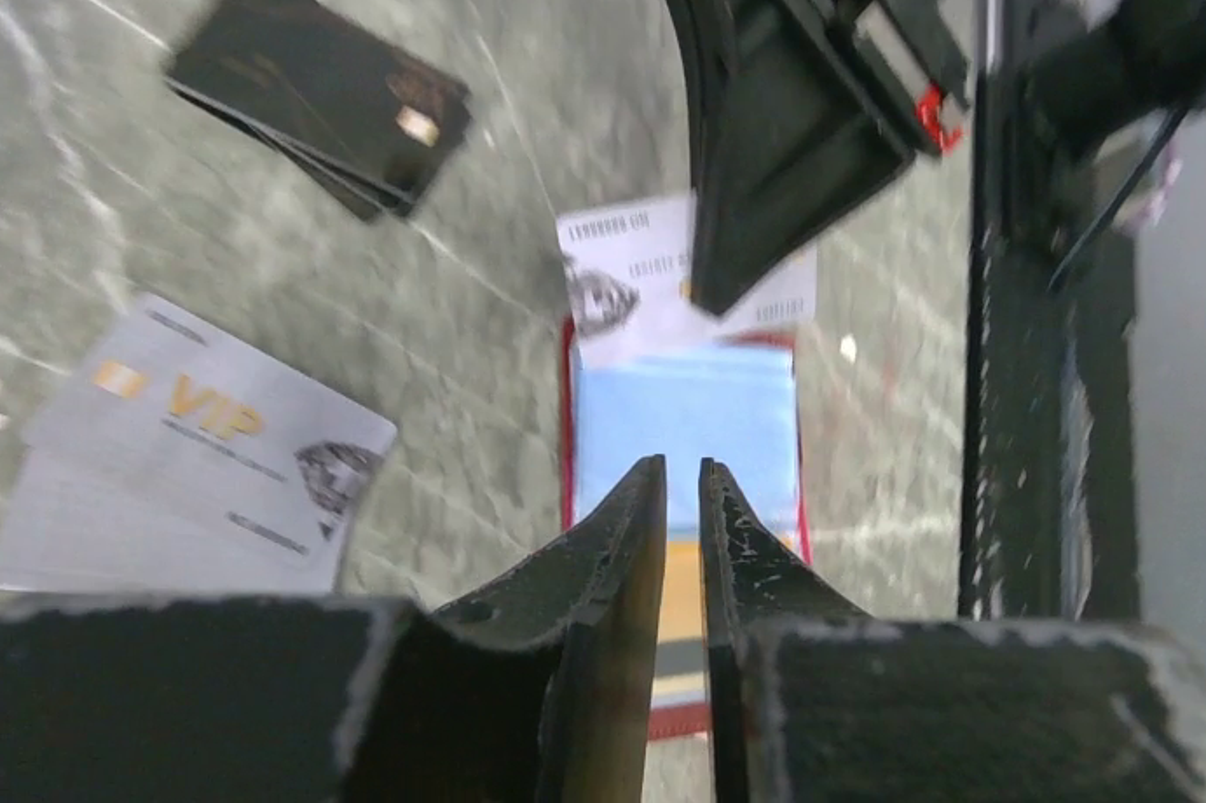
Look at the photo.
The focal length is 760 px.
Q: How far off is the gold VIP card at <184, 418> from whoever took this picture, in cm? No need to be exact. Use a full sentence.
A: Relative to the camera, the gold VIP card at <184, 418> sits at a depth of 23 centimetres.
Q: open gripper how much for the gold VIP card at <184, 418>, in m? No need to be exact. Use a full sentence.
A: Edge to edge, the gold VIP card at <184, 418> spans 0.05 metres.
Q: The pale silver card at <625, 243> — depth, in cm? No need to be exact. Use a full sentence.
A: Seen from the camera, the pale silver card at <625, 243> lies at a depth of 24 centimetres.
